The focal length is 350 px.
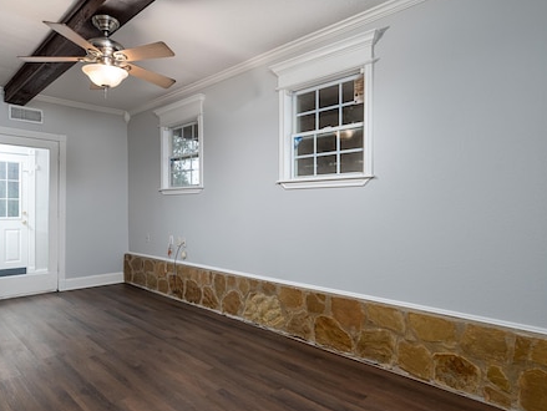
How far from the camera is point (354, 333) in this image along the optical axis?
2.81 m

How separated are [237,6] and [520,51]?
180 cm

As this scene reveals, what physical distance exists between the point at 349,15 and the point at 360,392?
2696 millimetres

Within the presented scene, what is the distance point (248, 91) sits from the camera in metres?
3.60

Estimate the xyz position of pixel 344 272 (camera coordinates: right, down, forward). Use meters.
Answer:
(0.55, 0.54, 2.92)

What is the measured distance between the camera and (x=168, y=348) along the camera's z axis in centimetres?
279

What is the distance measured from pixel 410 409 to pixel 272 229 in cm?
176

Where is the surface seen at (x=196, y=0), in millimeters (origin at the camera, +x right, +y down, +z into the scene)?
(-557, -1439, 2418)

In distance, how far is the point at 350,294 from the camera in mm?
2869

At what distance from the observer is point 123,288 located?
4.74 meters

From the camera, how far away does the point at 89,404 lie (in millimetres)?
1917

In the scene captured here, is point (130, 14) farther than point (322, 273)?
No

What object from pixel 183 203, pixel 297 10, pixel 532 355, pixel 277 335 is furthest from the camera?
pixel 183 203

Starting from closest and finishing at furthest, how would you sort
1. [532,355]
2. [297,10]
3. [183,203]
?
1. [532,355]
2. [297,10]
3. [183,203]

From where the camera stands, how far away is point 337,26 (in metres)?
2.91

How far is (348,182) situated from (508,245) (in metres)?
1.09

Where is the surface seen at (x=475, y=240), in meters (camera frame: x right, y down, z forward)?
(1.25, 0.23, 2.40)

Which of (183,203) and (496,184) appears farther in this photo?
(183,203)

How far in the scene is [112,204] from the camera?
501 cm

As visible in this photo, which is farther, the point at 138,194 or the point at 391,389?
the point at 138,194

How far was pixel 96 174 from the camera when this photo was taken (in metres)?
4.83

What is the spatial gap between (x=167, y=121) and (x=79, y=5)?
2234mm

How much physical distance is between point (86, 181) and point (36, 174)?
671 mm
